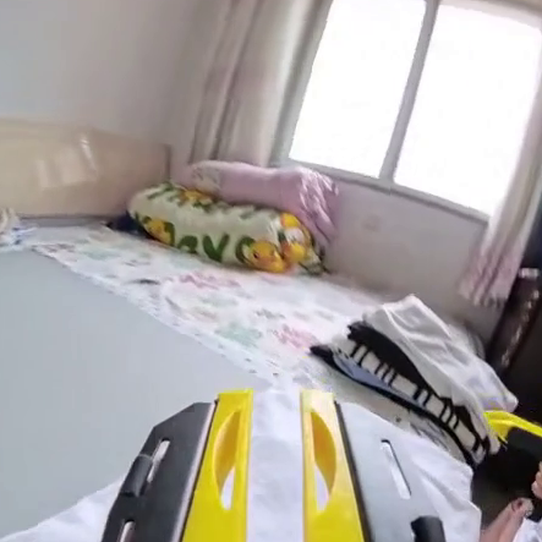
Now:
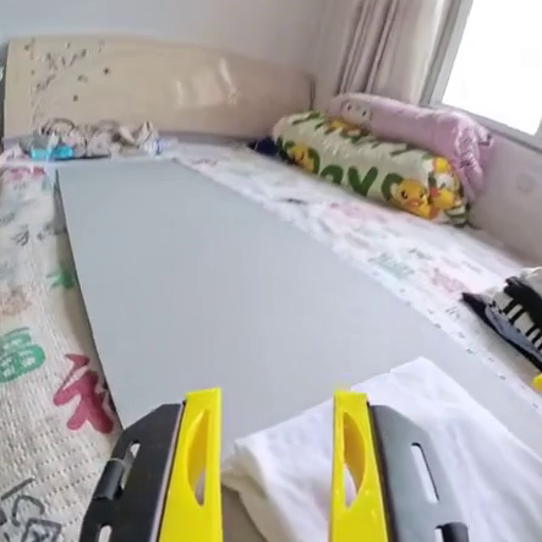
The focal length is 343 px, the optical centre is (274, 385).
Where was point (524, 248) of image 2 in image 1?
[379, 282]
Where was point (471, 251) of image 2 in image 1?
[325, 298]
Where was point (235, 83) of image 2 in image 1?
[96, 159]
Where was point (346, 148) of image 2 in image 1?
[199, 217]
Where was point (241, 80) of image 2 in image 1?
[101, 155]
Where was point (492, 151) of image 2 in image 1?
[338, 198]
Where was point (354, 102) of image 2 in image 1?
[205, 170]
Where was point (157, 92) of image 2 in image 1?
[16, 176]
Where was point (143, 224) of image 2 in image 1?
out of view
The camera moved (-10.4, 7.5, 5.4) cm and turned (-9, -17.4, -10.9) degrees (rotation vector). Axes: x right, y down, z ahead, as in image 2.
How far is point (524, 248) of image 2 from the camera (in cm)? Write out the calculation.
Same point in image 1: (379, 282)
Lens distortion: too large to triangulate
Estimated depth ~ 203.2 cm
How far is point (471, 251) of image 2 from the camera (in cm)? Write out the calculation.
Same point in image 1: (325, 298)
Lens distortion: too large to triangulate
Estimated depth ~ 147.4 cm
